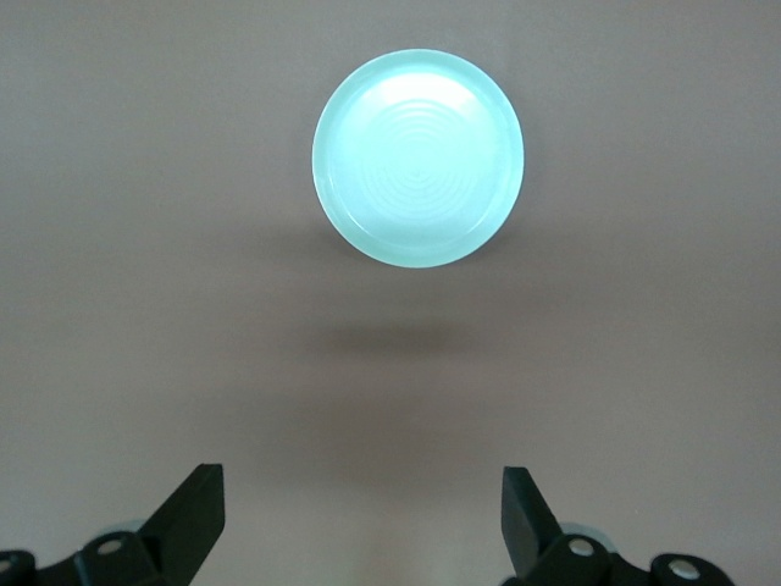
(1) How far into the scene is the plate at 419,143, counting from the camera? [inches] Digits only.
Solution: 16.5
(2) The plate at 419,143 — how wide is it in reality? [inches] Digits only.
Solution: 7.3
